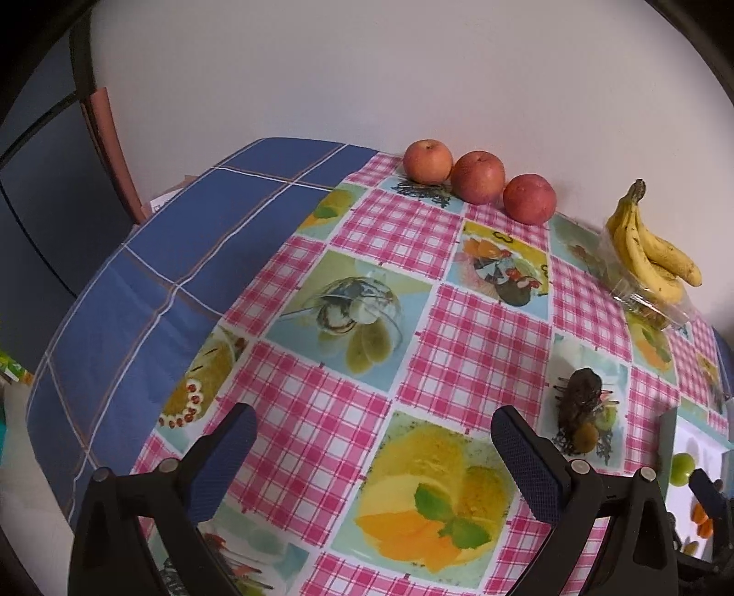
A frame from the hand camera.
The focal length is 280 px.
From where this photo was taken, how far away is the spot at pixel column 449, row 487? In inches, please. Return JSON.
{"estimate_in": 6.7}
From where this photo was taken, how far away is the spot at pixel column 375, row 295? In inches, please. Return JSON.
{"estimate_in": 10.0}
From where this photo was taken, how far away is the spot at pixel column 535, row 121? In inches, please. Return JSON.
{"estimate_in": 10.9}
From where this photo was taken, how far away is the spot at pixel column 169, row 292? In inches, please. Return JSON.
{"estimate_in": 9.9}
From where this photo was taken, how far away is the spot at pixel column 377, row 525? In inches, please. Return JSON.
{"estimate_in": 6.1}
From where this photo was taken, how far away is the spot at pixel column 454, row 388? In inches, please. Return JSON.
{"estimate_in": 8.3}
